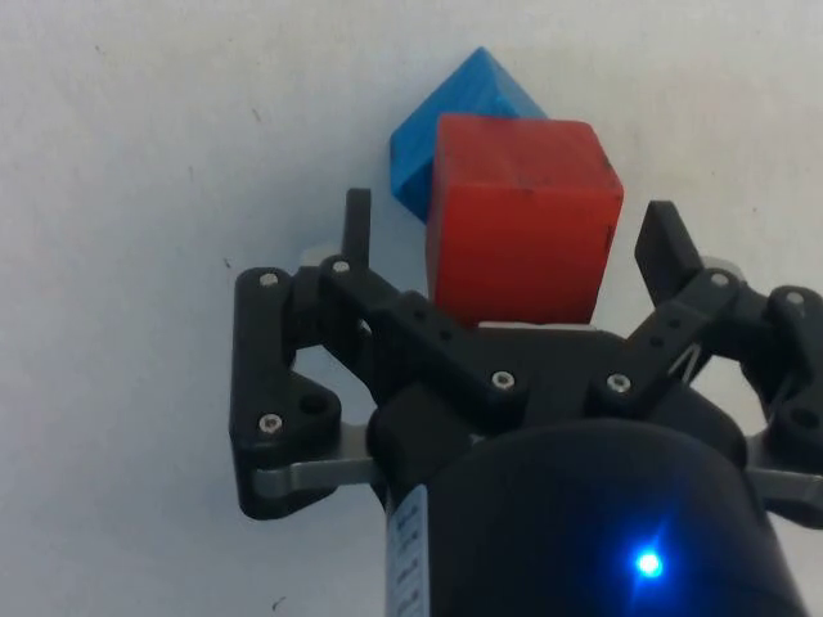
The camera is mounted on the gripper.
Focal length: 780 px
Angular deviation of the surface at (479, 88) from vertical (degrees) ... 2 deg
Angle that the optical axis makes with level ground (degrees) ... 55 deg
